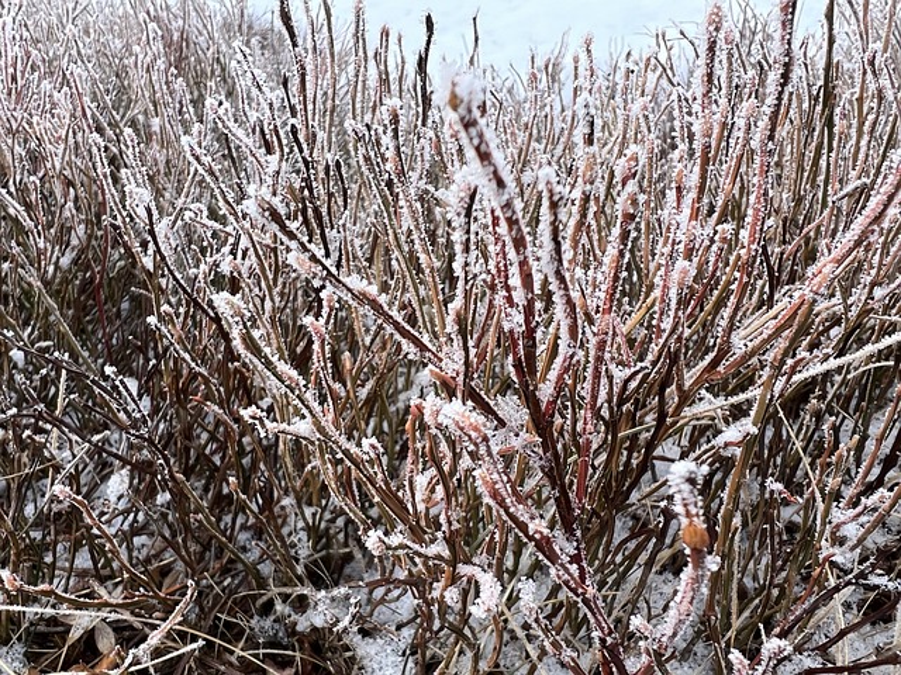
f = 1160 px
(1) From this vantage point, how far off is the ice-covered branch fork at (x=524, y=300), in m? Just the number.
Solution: 0.332
